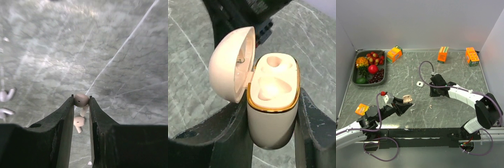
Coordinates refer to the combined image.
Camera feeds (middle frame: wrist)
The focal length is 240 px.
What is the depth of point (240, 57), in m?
0.115
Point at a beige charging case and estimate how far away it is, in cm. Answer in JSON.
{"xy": [272, 113], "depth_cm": 9.7}
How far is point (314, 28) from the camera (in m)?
0.661
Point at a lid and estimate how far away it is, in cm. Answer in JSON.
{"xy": [233, 65], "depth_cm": 10.0}
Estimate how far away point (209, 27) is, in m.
0.512
